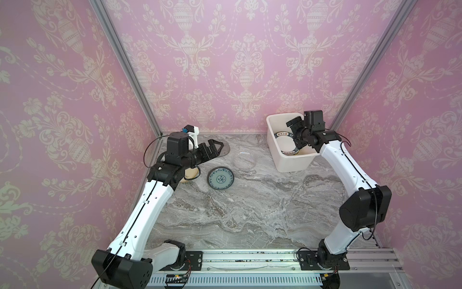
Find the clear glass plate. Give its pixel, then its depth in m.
(244, 161), 1.092 m
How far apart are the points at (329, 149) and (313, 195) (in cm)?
46.9
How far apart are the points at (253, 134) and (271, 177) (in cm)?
35.4
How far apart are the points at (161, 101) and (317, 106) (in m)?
0.957
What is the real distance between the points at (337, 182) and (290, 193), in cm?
28.5
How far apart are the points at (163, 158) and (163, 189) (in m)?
0.687
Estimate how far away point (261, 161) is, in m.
1.096
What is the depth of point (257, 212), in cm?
88.8
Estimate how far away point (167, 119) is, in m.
1.182
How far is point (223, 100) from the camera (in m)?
1.073
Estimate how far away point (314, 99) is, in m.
1.065
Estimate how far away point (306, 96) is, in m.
1.052
